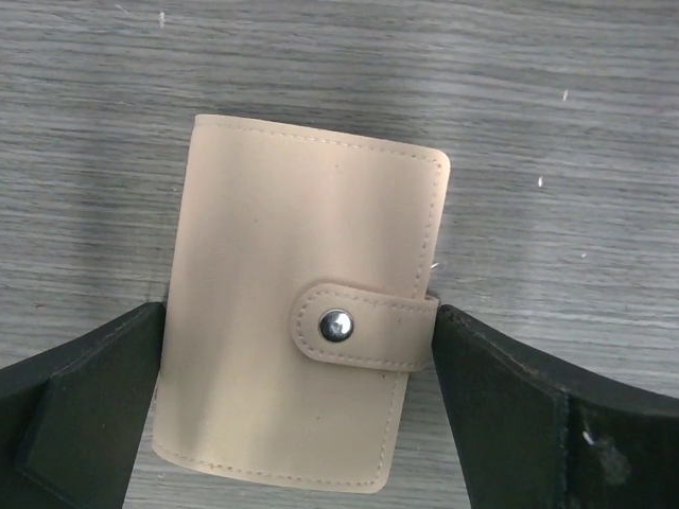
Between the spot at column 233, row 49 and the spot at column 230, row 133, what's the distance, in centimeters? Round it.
3 cm
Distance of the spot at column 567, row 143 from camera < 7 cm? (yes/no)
no
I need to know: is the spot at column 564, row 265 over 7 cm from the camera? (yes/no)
yes
